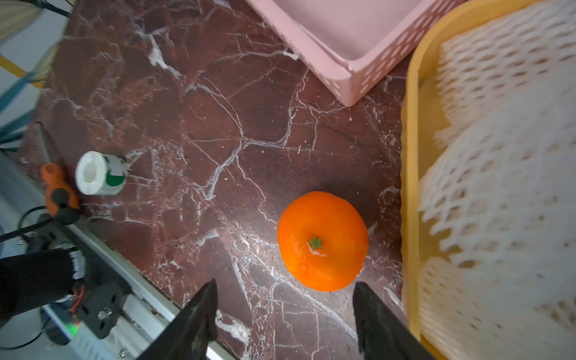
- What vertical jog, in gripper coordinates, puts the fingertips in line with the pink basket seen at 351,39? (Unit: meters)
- 0.113 m up.
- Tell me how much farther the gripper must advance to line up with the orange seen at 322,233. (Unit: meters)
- Around 0.058 m.
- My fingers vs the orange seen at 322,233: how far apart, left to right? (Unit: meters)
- 0.030 m to the right.
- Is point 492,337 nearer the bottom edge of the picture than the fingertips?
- Yes.
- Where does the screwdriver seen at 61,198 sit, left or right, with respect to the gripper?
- Left.
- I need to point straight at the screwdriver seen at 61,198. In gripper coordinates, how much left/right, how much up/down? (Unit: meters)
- 0.311 m to the left, then 0.062 m down.
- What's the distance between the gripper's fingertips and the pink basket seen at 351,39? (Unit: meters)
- Around 0.226 m.
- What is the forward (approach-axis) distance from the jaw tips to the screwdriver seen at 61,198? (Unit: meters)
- Around 0.175 m.
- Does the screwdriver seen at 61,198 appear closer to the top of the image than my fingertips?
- Yes.
